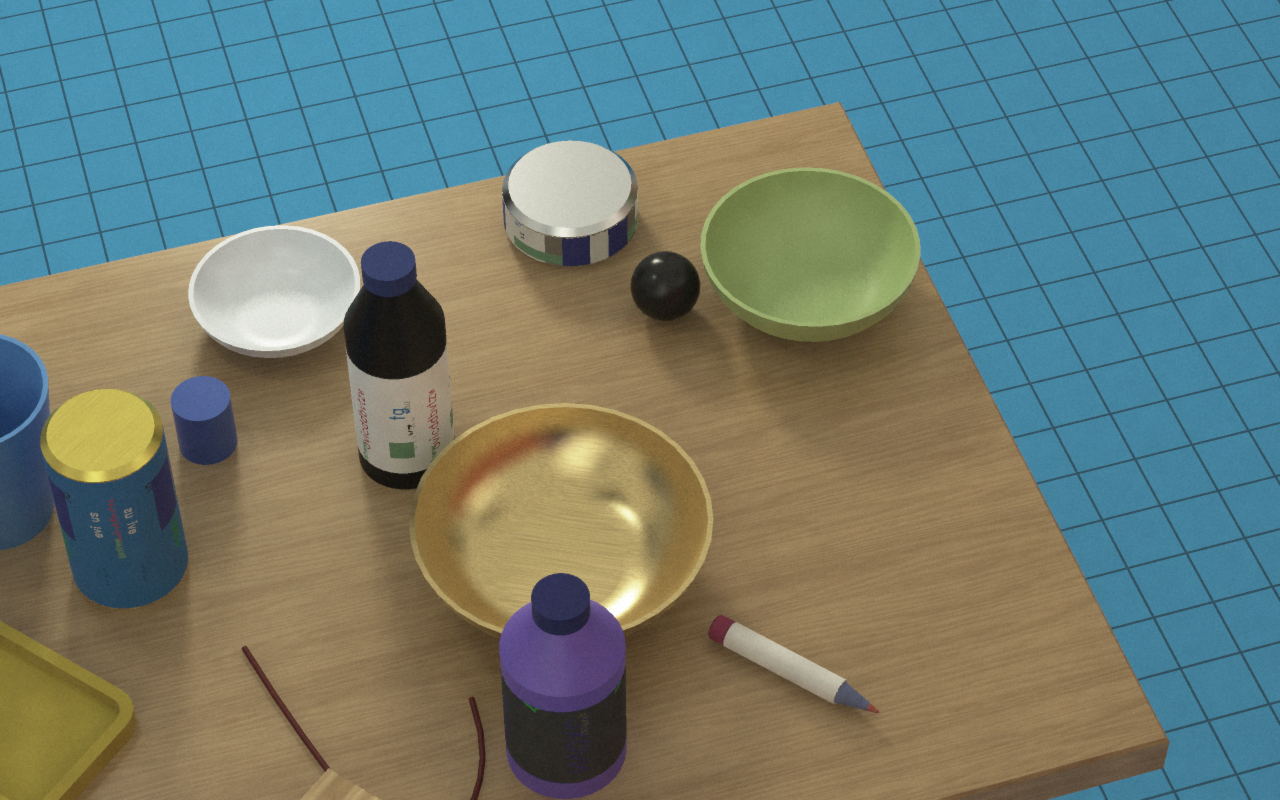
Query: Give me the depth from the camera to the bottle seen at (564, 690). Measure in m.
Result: 1.48 m, roughly.
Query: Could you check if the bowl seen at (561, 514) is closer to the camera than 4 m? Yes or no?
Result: Yes
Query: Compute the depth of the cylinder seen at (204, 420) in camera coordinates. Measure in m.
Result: I'd estimate 1.67 m.
